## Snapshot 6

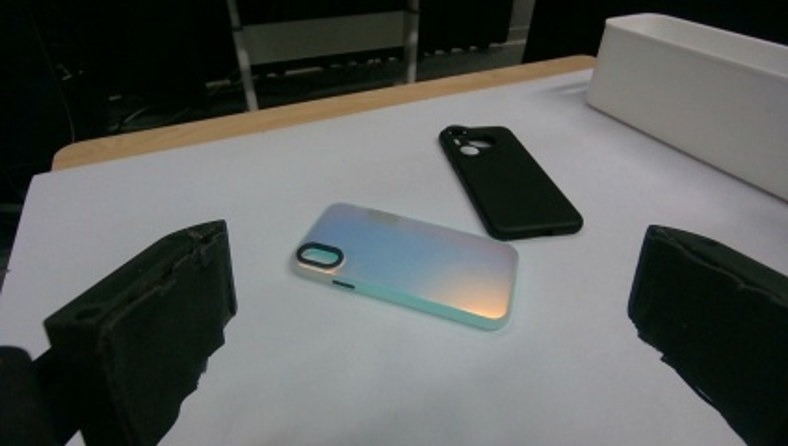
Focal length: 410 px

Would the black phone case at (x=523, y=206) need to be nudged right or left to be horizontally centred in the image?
Left
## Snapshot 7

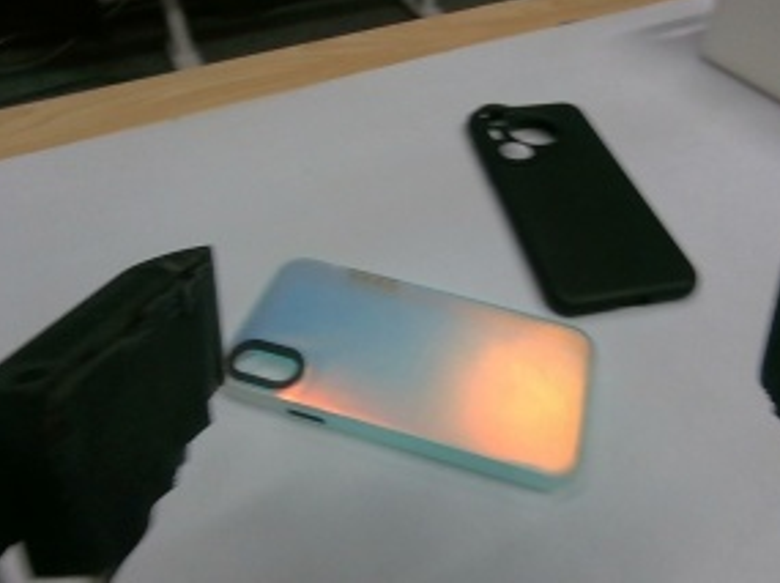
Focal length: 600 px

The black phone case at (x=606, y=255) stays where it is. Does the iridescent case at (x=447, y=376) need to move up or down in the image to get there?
Up
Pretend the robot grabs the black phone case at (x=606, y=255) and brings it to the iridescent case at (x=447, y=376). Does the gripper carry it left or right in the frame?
Left
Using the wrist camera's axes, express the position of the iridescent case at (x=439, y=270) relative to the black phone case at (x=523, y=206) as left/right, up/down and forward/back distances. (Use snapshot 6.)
7.3cm to the left, 4.4cm down, 5.4cm back
